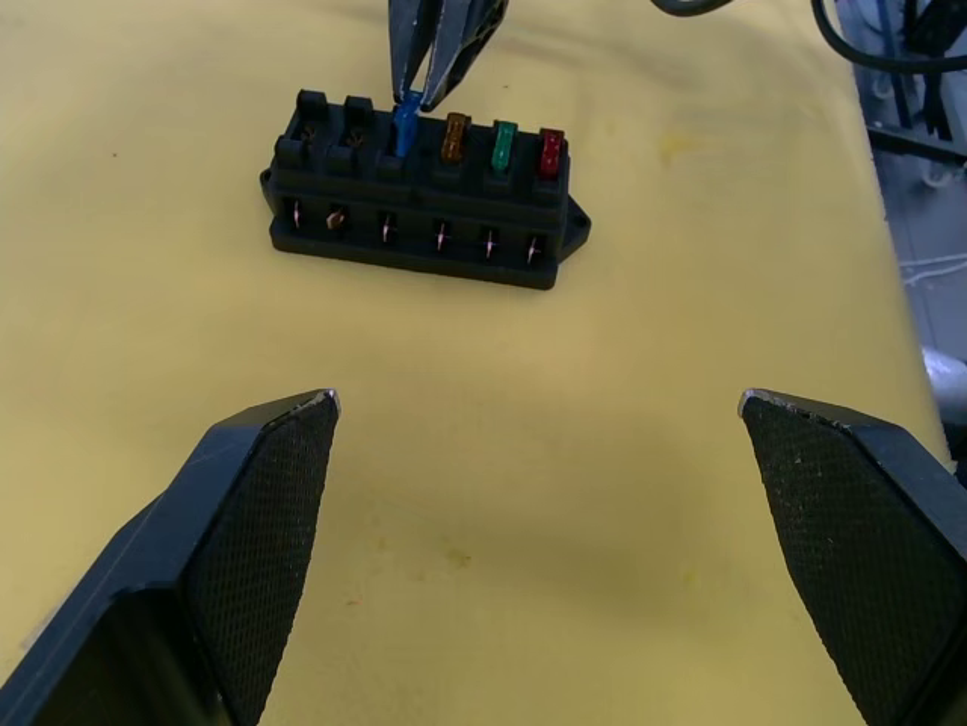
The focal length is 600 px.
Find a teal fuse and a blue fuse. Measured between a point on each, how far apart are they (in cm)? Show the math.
Teal fuse: pixel (505, 129), depth: about 17.7 cm
Blue fuse: pixel (408, 112), depth: about 17.6 cm
Difference in the image plane: about 2.9 cm
Depth difference = 17.7 - 17.6 = 0.1 cm
Distance = sqrt(difference in the image plane^2 + depth difference^2) = sqrt(2.9^2 + 0.1^2) = 2.9 cm
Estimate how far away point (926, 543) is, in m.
0.061
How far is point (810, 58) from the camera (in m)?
0.290
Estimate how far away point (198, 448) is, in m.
0.071
